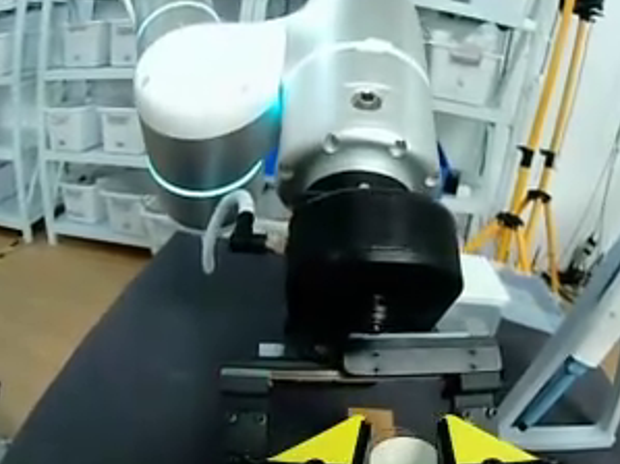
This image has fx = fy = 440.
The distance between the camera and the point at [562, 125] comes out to 1.75 metres.
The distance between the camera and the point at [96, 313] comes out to 1.75 metres.
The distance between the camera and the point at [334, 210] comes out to 0.15 metres.
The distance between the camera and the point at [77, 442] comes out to 0.35 metres.
